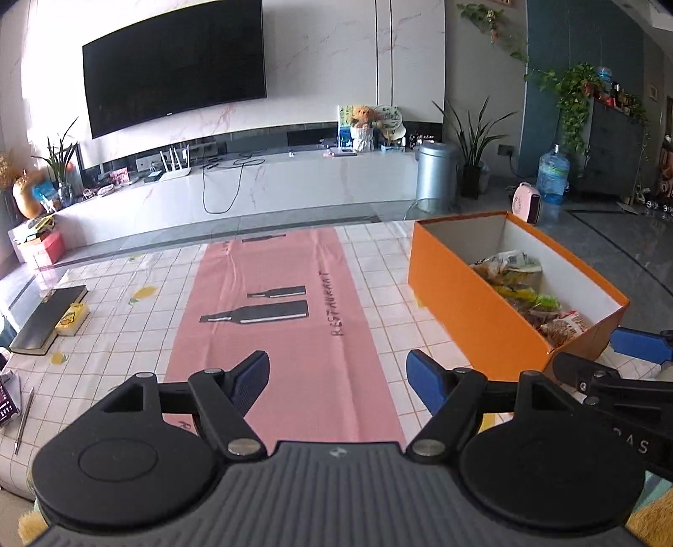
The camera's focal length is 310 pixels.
Query: Looking at this photo, what's the depth of the spot at pixel (230, 197)?
Result: 1.77 meters
Query: What's the depth to the spot at pixel (83, 234)?
Result: 1.62 meters
Query: Distance from camera: which is greater, the spot at pixel (139, 330) or the spot at pixel (524, 193)?
Result: The spot at pixel (524, 193)
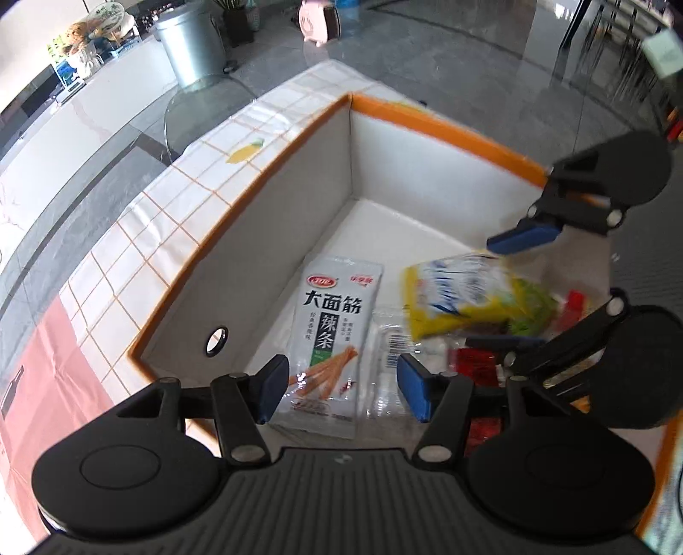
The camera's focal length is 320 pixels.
Query: Looking at this photo, what's the depth of the spot at pixel (205, 269)?
Result: 0.16 meters
Query: What's the depth to the spot at pixel (273, 298)?
Result: 0.24 meters
Query: Distance from camera: which is greater, the spot at pixel (94, 290) or the spot at pixel (219, 278)?
Result: The spot at pixel (94, 290)
